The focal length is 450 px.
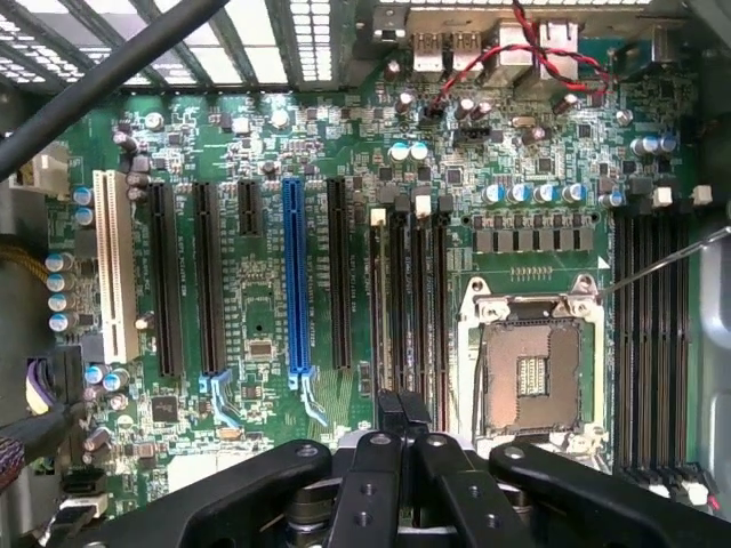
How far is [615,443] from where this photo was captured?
0.233 m

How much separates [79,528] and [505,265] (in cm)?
23.5

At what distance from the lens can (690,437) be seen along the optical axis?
0.767 ft

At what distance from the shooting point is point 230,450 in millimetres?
220

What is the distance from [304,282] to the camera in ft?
0.693

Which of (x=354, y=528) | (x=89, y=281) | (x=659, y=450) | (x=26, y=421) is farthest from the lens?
(x=659, y=450)

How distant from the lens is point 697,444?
234 mm

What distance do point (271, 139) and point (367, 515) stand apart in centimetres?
18.0

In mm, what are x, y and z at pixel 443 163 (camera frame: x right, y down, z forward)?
(39, -56, 220)

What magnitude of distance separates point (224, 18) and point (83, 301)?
0.145 m

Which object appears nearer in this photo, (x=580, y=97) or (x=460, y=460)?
(x=460, y=460)

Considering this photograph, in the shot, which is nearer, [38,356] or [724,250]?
[38,356]

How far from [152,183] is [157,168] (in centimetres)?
1.3

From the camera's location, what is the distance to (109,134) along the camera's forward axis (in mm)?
208

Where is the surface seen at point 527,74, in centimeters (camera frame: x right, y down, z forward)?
(7.3, -9.3, 20.2)

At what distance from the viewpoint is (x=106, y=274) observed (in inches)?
7.76

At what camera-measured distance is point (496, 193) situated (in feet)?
0.702

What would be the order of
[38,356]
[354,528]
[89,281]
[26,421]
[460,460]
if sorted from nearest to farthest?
[354,528], [460,460], [26,421], [38,356], [89,281]

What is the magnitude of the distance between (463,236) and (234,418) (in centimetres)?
14.4

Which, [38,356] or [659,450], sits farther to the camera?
[659,450]

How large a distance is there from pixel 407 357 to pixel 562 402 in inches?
3.32

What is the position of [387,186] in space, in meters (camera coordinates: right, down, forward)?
(0.011, -0.044, 0.213)

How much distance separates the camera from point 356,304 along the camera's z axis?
8.69 inches
